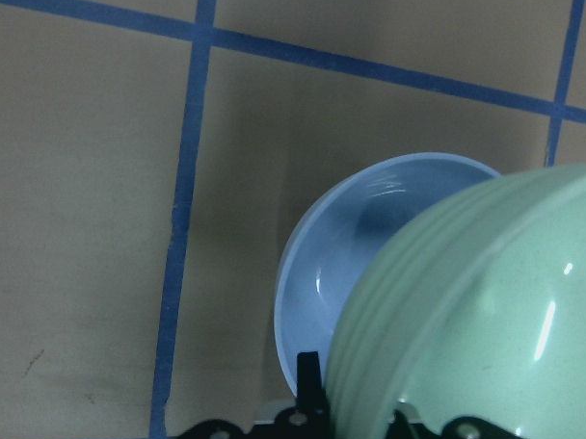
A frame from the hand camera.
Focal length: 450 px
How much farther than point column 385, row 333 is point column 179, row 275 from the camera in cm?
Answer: 14.7 centimeters
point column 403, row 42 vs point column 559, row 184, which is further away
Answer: point column 403, row 42
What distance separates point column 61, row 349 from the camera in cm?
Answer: 24.8 centimeters
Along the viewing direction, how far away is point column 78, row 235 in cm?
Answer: 24.2 centimeters
